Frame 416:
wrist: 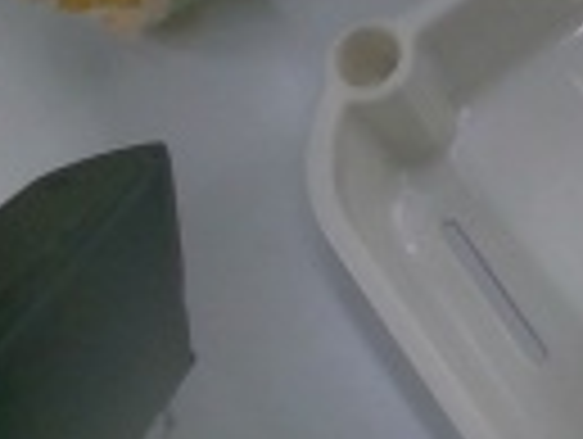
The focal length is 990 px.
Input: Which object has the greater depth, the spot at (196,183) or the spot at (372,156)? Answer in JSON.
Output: {"value": "spot at (196,183)"}
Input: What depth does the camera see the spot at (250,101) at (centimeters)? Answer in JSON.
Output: {"value_cm": 22.7}
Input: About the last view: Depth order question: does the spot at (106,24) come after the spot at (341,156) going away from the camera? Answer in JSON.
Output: {"value": true}
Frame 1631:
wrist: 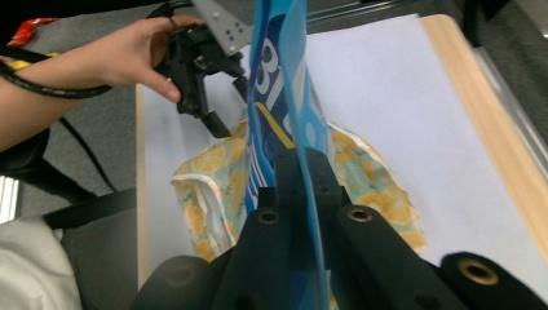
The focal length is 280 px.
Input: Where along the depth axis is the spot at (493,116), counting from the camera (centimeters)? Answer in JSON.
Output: {"value_cm": 42.9}
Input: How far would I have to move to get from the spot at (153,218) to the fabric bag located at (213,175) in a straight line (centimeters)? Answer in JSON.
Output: {"value_cm": 13.5}
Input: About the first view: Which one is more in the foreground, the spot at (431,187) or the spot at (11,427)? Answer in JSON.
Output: {"value": "spot at (11,427)"}
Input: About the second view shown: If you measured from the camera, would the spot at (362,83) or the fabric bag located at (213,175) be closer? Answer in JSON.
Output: {"value": "fabric bag located at (213,175)"}
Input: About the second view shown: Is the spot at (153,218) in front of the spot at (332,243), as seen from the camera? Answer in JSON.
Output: {"value": false}
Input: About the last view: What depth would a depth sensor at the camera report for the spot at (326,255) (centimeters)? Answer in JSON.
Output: {"value_cm": 7.9}
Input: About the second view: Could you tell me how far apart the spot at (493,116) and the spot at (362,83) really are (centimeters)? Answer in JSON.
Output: {"value_cm": 20.3}
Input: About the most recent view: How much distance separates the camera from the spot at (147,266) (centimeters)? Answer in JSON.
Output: {"value_cm": 38.5}
